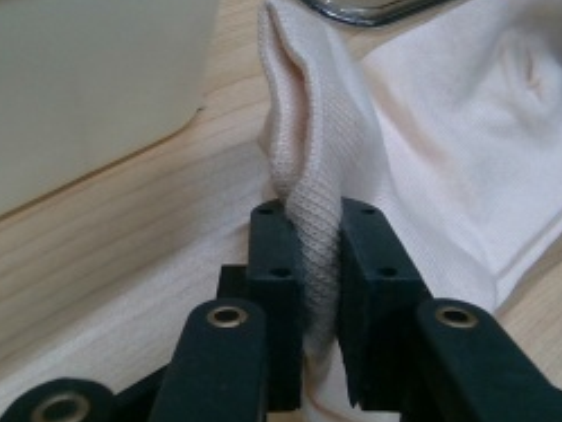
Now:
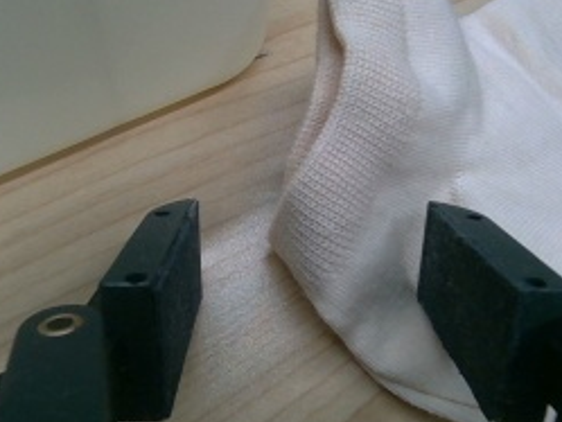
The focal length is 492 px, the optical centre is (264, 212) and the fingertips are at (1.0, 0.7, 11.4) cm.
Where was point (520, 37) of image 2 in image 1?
[394, 93]
